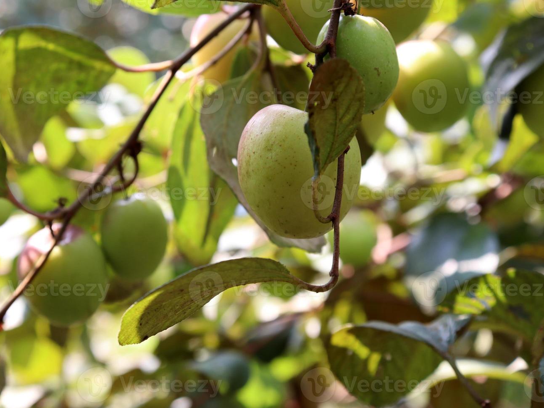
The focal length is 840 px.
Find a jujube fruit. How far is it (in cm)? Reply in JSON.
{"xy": [289, 173], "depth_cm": 23.5}
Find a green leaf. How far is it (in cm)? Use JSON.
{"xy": [194, 294], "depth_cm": 24.3}
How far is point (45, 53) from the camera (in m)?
0.317
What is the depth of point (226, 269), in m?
0.241
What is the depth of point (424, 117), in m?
0.323
